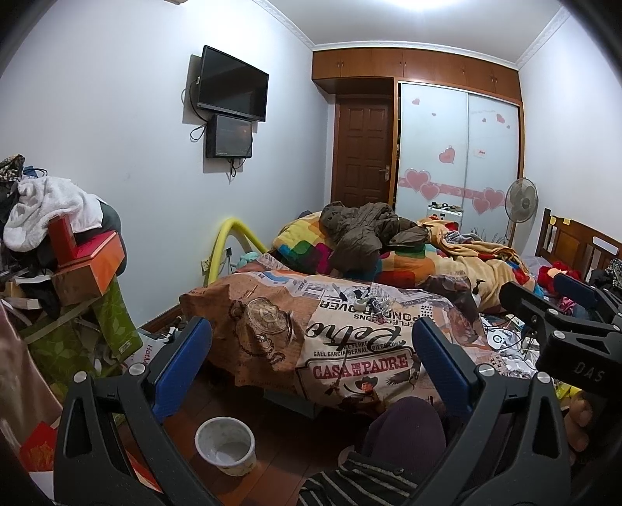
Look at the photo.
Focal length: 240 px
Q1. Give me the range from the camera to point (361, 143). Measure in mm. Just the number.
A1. 2999

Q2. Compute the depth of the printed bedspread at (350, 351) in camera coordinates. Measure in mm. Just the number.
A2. 599

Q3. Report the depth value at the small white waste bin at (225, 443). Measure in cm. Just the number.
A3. 59.8

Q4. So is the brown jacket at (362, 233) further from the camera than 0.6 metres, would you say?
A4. Yes

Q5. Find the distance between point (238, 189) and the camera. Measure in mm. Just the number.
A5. 1698

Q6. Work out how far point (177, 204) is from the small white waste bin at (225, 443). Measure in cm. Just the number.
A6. 122.9

